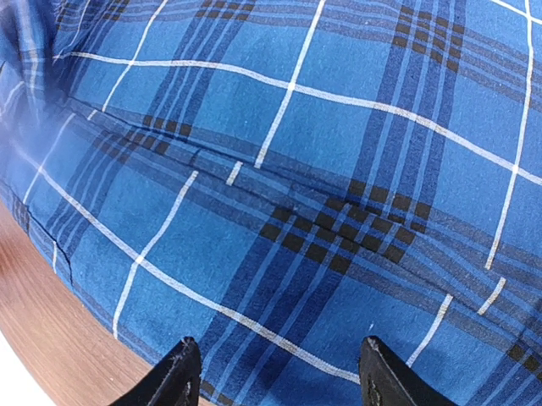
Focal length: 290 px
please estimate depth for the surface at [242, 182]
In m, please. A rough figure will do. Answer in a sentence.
From where the picture was taken, the surface at [242, 182] is about 0.13 meters away.
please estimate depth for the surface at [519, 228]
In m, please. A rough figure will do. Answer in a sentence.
From where the picture was taken, the surface at [519, 228] is about 0.10 meters away.
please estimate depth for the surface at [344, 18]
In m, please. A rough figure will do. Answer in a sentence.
From where the picture was taken, the surface at [344, 18] is about 0.13 meters away.
